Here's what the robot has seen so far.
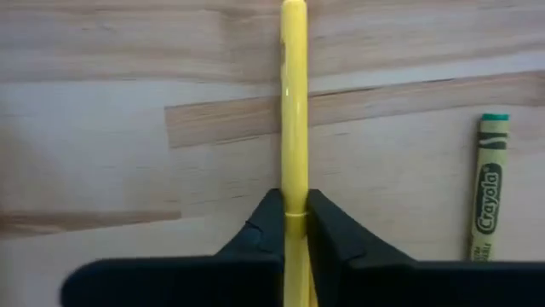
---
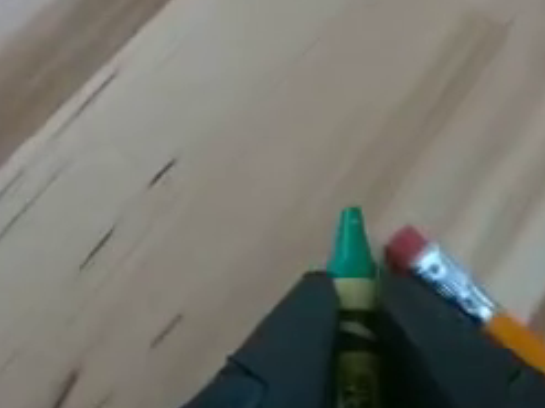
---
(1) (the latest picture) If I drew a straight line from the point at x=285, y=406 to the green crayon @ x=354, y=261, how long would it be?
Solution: 4.5 cm
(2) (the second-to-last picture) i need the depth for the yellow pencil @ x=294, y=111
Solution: 9.5 cm
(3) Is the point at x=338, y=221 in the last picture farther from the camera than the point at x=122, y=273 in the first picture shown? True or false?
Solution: true
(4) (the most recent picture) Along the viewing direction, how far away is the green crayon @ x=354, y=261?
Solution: 10.8 cm
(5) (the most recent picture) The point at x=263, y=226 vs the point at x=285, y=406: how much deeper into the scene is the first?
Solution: 5.0 cm
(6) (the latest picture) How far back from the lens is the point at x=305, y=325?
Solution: 8.6 cm
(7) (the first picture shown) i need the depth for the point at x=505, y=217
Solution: 11.0 cm
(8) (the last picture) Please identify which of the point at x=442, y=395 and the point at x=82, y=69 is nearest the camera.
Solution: the point at x=442, y=395
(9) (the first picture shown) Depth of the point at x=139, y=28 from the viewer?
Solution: 9.6 cm
